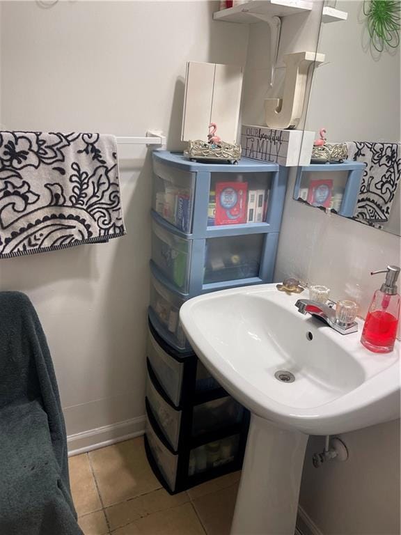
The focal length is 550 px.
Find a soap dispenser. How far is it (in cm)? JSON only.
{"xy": [383, 314], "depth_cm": 111.3}
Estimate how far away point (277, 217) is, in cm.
146.5
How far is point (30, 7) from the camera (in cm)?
124.9
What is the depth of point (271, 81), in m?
1.422
